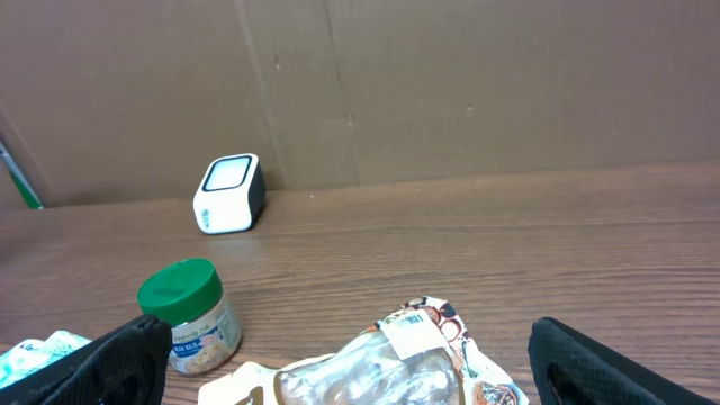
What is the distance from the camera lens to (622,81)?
19.73 inches

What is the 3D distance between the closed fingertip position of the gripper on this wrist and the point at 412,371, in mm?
187

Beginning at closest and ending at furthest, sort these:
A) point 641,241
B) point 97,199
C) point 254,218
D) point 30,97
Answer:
point 641,241 → point 254,218 → point 30,97 → point 97,199

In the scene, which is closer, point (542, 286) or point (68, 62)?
point (542, 286)

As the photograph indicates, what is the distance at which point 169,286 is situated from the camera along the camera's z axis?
312mm

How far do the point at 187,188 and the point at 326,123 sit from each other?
0.348m

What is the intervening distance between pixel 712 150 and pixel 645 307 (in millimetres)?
367

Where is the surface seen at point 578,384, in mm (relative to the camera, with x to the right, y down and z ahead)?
(46, 38, 75)

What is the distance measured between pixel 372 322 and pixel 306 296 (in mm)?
88

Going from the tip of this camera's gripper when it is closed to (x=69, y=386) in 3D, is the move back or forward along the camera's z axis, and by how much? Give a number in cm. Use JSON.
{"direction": "back", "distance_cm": 3.1}

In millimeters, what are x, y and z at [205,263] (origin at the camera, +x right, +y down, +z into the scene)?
(-139, 58, 333)

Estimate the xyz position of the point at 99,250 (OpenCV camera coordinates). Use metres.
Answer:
(-0.424, 0.081, 0.596)

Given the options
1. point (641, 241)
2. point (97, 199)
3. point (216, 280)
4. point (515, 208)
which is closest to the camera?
point (216, 280)

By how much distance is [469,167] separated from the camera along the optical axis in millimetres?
603

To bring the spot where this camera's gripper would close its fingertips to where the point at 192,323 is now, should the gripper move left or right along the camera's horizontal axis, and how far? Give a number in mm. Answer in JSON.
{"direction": "left", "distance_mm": 136}

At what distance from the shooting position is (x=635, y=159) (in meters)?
0.542

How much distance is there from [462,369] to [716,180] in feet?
1.536

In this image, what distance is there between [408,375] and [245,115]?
21.12 inches

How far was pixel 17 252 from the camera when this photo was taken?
2.134 ft

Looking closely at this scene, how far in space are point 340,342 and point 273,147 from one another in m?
0.426

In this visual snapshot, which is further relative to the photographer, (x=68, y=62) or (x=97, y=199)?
(x=97, y=199)

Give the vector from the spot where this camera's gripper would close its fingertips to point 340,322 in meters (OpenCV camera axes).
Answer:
(-0.016, 0.083, 0.261)

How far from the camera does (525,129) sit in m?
0.558

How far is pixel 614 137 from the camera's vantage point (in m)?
0.535

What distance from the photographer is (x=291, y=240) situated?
52.0 cm

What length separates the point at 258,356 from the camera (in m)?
0.335

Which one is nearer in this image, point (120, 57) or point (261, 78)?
point (261, 78)
